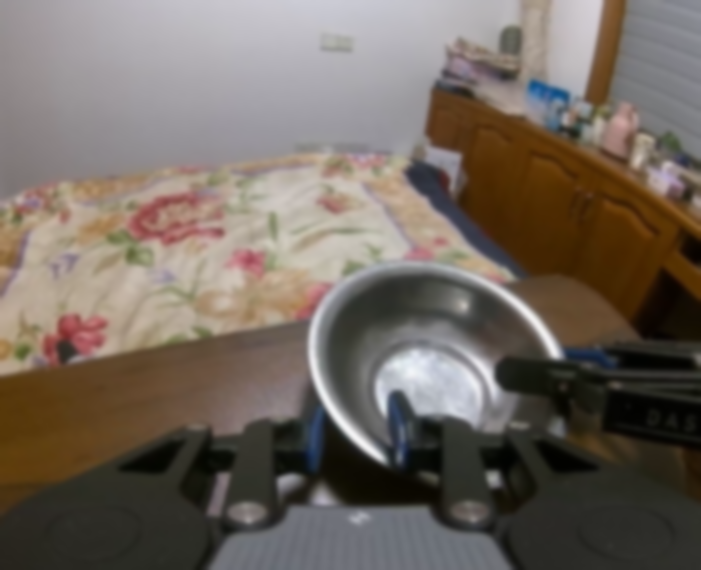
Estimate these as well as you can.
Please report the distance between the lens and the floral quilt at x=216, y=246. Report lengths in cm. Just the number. 77
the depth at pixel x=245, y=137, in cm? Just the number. 177
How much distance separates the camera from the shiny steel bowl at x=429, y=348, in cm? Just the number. 20
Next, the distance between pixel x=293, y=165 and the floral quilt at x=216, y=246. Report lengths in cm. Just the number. 51
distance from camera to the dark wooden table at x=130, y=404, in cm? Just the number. 17
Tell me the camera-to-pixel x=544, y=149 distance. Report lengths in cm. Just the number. 128
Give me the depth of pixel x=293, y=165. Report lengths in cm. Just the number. 116
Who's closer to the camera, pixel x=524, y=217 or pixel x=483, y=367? pixel x=483, y=367
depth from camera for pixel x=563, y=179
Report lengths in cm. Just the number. 121
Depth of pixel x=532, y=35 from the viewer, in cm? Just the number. 144
